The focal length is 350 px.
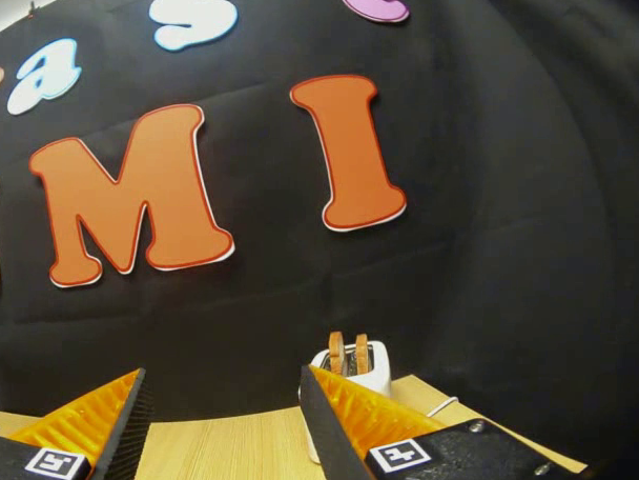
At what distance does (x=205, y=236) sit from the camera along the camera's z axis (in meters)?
0.55

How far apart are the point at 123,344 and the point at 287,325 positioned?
1.047ft

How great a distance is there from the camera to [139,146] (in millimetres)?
522

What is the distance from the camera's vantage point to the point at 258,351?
595mm

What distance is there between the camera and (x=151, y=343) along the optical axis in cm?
55.0

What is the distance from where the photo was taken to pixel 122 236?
1.703 feet

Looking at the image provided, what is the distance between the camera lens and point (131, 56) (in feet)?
1.74

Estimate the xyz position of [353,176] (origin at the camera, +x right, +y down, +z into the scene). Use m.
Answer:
(0.065, -0.127, 0.598)

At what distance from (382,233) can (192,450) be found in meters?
0.57

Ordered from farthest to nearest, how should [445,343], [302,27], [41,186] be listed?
1. [445,343]
2. [302,27]
3. [41,186]

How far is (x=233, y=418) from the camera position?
23.70 inches

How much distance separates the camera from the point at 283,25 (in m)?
0.58

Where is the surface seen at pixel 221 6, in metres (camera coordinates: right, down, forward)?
(-0.174, -0.598, 0.569)

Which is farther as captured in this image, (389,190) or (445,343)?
(445,343)

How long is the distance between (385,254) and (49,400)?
0.82 meters

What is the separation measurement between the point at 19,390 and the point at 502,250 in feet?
3.75

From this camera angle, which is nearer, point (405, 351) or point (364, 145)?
point (364, 145)

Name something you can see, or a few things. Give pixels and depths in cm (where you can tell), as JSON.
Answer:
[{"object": "white toaster", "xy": [355, 362], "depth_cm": 49.0}, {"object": "wooden table", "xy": [213, 478]}]
